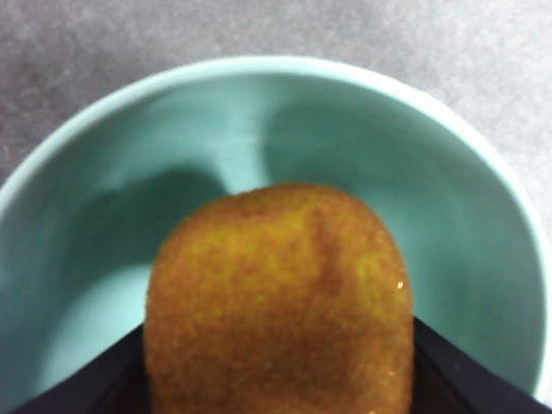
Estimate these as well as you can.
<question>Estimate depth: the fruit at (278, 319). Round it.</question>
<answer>3 inches</answer>
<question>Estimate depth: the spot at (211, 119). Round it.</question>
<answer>5 inches</answer>
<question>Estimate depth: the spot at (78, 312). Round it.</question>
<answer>5 inches</answer>
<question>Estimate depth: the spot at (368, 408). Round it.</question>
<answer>3 inches</answer>
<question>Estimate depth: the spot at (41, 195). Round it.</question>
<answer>4 inches</answer>
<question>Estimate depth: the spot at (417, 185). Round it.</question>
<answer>5 inches</answer>
